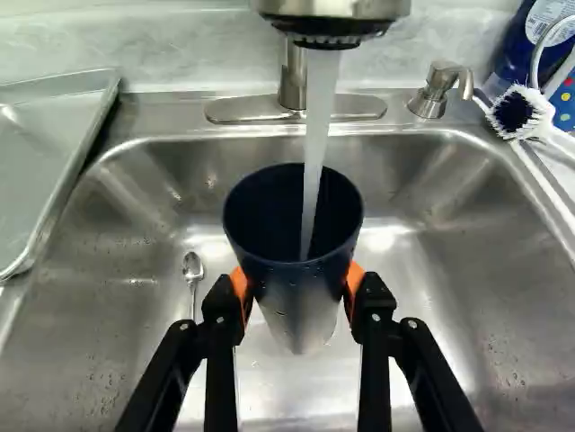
Input: In terms of distance to the camera, which is greater: the dark blue cup seen at (293, 270) or the soap pump seen at (436, 89)?
Output: Comparing how far the dark blue cup seen at (293, 270) and the soap pump seen at (436, 89) are from the camera, the farther is the soap pump.
Input: Where along the depth axis is the sink basin seen at (439, 280), counting from the camera? In mm, please. A rough figure will do.
Output: From the lens, the sink basin seen at (439, 280) is about 380 mm away.
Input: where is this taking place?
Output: at a stainless steel sink
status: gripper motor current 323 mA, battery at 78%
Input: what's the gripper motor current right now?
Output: the gripper motor current is 323 mA.
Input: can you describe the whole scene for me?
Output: a gripper with black arms and orange pads is holding a dark cup under a running faucet in a stainless steel sink. a small spoon lies in the sink to the left of the cup, and a metal tray sits on the left side. at the back right there's a metal soap pump, a white-handled brush with dark and white bristles, and part of a blue bottle.
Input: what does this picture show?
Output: a gripper holds a dark cup under a stream of water from a faucet over a metal sink.
